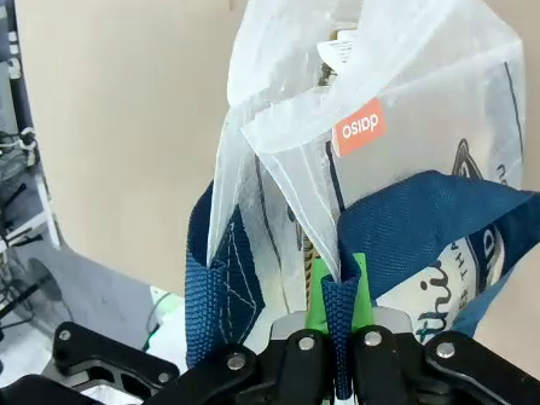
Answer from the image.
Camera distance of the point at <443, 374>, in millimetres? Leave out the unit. 92
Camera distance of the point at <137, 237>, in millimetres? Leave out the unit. 574
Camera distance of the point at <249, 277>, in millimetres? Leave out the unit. 137
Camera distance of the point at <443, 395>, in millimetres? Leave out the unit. 94
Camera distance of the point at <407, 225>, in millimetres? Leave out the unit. 164
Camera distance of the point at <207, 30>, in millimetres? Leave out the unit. 399
